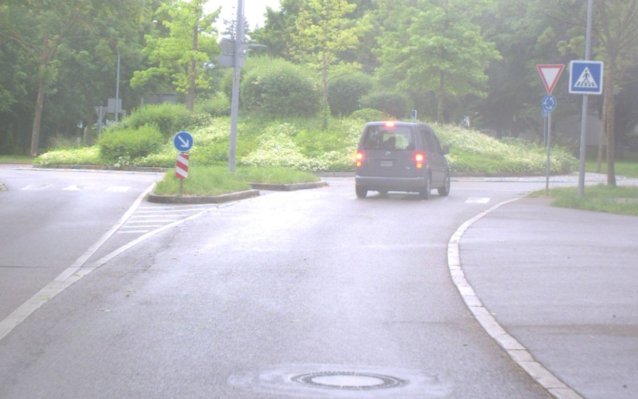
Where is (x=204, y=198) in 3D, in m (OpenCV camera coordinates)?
(-2.41, -0.02, 36.77)

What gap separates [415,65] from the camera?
230 ft

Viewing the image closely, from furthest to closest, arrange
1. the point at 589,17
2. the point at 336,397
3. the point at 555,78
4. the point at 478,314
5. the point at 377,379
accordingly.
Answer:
1. the point at 589,17
2. the point at 555,78
3. the point at 478,314
4. the point at 377,379
5. the point at 336,397

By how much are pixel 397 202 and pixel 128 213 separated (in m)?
8.67

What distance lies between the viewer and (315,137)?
59.1m

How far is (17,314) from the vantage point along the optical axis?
15.3 meters

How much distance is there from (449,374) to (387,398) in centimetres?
112

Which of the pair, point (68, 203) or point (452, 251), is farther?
point (68, 203)

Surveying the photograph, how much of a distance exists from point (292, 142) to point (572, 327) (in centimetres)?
4454

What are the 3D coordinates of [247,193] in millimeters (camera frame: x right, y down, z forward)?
(-1499, -121, 36854)

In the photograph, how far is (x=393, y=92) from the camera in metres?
67.3

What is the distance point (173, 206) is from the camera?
1433 inches

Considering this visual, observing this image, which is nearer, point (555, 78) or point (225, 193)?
point (225, 193)

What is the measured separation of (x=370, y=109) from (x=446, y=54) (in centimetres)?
409

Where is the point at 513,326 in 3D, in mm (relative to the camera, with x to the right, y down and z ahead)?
(1598, 1037, 14529)

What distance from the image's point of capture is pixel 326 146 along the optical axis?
5917 cm

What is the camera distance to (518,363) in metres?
12.4

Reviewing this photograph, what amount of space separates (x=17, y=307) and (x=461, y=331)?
4.09 metres

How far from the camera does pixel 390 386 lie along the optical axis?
37.1 feet

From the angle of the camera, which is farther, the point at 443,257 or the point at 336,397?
the point at 443,257

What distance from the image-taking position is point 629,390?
36.3ft

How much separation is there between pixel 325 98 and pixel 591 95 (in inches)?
935

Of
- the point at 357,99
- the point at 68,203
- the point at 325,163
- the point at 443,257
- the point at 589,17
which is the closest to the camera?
the point at 443,257
